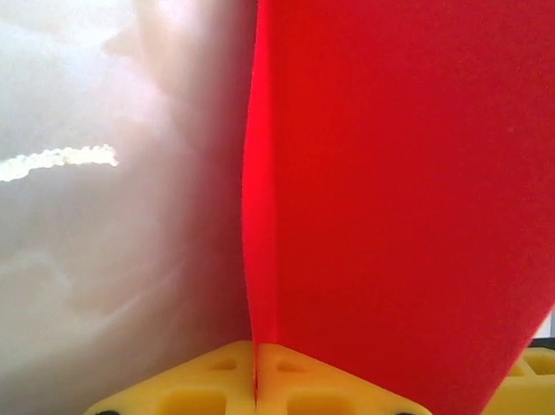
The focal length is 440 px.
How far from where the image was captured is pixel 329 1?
0.085m

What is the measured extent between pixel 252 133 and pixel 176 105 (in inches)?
0.67

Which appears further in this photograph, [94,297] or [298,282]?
[298,282]

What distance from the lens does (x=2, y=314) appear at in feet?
0.204

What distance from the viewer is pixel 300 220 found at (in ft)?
0.309

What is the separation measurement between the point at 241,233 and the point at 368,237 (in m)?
0.029

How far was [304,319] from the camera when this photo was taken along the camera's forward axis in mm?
98

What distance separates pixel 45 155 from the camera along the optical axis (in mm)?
65

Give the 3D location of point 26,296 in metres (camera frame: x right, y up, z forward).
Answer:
(-0.038, -0.013, 0.065)

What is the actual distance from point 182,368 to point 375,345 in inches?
1.60

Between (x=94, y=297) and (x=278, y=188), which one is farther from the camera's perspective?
(x=278, y=188)

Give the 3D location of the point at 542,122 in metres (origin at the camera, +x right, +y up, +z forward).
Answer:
(0.044, 0.014, 0.076)

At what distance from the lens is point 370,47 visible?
8.3 centimetres

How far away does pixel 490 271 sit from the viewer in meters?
0.084

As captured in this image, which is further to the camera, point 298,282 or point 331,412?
point 298,282

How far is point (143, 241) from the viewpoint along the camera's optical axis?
0.263ft

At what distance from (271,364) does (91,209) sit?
4.2 cm

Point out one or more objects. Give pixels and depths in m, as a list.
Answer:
- paper plane (408, 179): 0.085 m
